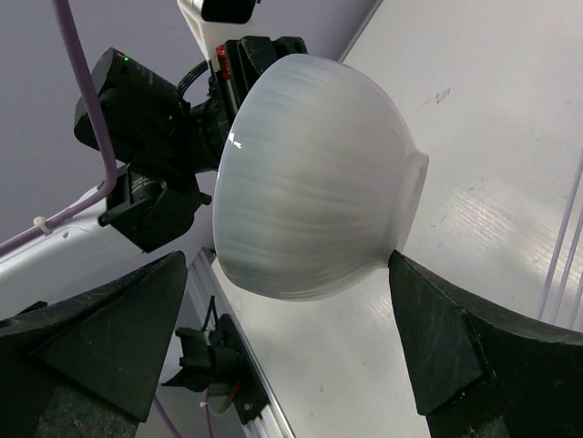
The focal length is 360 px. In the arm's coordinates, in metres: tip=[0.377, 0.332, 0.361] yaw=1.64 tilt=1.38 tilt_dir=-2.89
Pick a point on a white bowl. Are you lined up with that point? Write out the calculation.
White bowl: pixel (322, 171)
Going straight down, the gripper lands at: (285, 261)
Offset right in the picture ≈ 0.035 m
Offset up in the picture ≈ 0.023 m
Picture right, in the arm's axes = (cos(yaw), sin(yaw)) = (cos(1.64), sin(1.64)) = (-0.069, 0.998)
Picture up, in the arm's axes = (-sin(yaw), cos(yaw)) = (-0.998, -0.069)
Move = offset right * picture right + offset up * picture up = 0.035 * (-0.069, 0.998) + 0.023 * (-0.998, -0.069) = (-0.025, 0.033) m
Target = tip + move = (0.377, 0.332) + (-0.025, 0.033) = (0.352, 0.365) m
Distance to move = sqrt((-0.025)^2 + 0.033^2) = 0.041 m
Lined up (within 0.02 m)? 0.041 >= 0.02, so no
